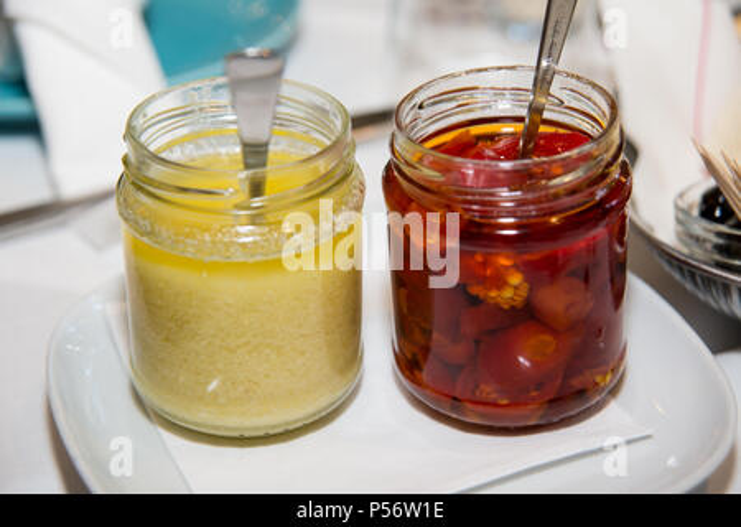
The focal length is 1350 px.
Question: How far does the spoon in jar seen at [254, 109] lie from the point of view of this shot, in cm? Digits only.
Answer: 36.8

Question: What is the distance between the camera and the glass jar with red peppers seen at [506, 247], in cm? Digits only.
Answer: 37.5

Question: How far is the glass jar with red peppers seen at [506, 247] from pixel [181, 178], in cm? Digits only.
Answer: 9.3

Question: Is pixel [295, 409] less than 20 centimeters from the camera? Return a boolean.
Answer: False

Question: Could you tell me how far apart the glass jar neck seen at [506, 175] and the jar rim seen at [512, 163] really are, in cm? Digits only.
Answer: 0.4

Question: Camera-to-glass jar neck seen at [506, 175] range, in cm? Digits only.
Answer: 37.2

